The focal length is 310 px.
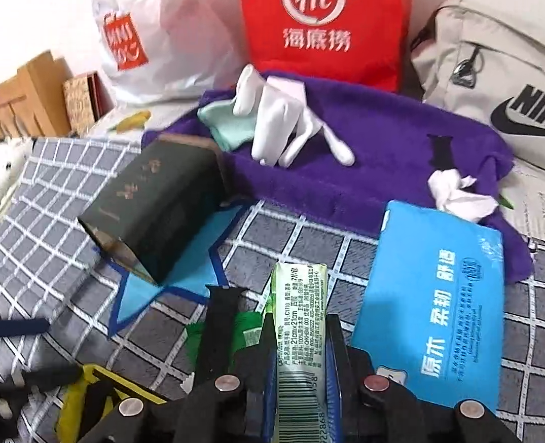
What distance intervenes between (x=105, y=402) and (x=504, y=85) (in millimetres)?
497

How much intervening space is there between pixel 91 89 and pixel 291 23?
2.143ft

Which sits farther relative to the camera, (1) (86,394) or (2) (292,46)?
(2) (292,46)

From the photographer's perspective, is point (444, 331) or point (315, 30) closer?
point (444, 331)

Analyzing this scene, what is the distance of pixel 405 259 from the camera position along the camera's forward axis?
169 mm

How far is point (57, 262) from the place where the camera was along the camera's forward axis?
0.277m

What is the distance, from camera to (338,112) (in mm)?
390

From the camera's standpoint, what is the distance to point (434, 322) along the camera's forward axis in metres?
0.138

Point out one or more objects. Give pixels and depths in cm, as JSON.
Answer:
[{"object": "white Miniso bag", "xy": [143, 10], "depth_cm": 33.5}, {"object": "beige Nike bag", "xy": [529, 97], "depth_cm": 25.9}, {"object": "green tissue pack", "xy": [300, 355], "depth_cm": 9.7}, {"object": "mint cloth", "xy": [224, 117], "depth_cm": 34.1}, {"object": "dark green box", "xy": [158, 203], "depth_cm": 22.7}, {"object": "blue tissue pack", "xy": [437, 304], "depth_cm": 14.5}]

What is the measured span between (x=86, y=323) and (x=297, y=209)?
21.3 cm

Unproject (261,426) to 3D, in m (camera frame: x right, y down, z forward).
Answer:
(-0.004, 0.048, 0.062)

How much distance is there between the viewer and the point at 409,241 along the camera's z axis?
0.582 feet

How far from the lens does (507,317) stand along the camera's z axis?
18.1cm

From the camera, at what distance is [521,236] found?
0.682 ft

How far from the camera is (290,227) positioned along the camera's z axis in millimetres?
269

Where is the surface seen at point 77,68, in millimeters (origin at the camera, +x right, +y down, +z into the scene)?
(-598, -470, 728)

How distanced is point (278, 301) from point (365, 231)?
6.47 inches

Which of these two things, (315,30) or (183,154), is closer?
(183,154)
